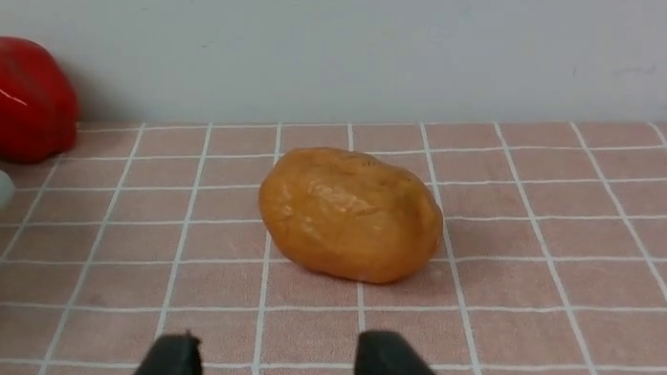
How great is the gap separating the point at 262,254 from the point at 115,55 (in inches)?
7.67

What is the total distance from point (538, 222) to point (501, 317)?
8.2 centimetres

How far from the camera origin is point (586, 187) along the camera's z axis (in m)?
0.489

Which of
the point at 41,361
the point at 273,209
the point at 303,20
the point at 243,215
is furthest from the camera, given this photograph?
the point at 303,20

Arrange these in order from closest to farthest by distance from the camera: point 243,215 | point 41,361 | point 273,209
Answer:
point 41,361
point 273,209
point 243,215

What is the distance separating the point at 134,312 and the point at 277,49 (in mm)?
218

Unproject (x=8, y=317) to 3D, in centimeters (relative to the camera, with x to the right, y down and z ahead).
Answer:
(-15.0, 6.0, 38.9)

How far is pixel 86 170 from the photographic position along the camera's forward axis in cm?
51.2

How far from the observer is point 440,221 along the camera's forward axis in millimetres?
401

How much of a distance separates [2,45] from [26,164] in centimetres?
7.4

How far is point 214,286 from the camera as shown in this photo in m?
0.412

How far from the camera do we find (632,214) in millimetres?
467

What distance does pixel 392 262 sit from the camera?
388mm

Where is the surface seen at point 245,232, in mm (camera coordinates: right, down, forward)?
(-46, 24, 454)

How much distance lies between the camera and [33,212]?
471 millimetres

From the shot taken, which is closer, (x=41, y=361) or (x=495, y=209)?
(x=41, y=361)

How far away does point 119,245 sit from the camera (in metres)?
0.443

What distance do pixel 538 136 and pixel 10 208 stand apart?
1.034 ft

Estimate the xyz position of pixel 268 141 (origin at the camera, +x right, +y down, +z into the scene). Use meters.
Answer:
(-0.040, -0.029, 0.541)

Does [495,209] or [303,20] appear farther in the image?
[303,20]

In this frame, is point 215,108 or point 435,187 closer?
point 435,187

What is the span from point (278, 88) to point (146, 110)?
0.091 meters

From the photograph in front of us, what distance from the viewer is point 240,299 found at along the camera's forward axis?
404mm
